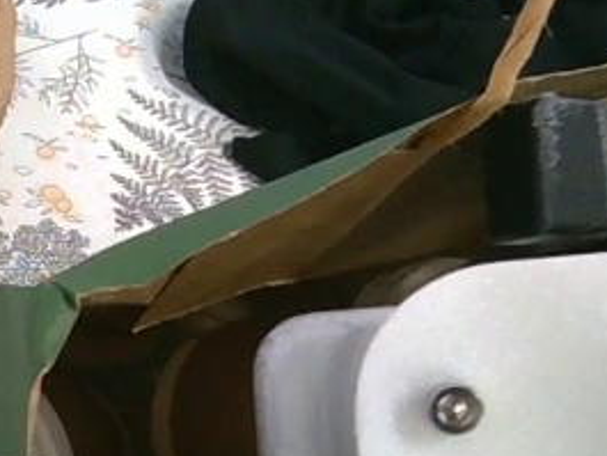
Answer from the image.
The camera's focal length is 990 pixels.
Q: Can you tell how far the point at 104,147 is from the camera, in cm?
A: 49 centimetres
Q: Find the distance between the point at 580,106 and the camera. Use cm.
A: 17 centimetres
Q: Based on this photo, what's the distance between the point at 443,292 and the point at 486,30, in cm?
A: 44 centimetres
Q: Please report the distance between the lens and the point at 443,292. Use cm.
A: 11 centimetres
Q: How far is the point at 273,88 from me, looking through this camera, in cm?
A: 53 centimetres
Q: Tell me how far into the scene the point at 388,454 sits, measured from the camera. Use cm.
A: 11 centimetres
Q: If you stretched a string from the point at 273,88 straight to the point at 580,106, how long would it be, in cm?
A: 37 centimetres
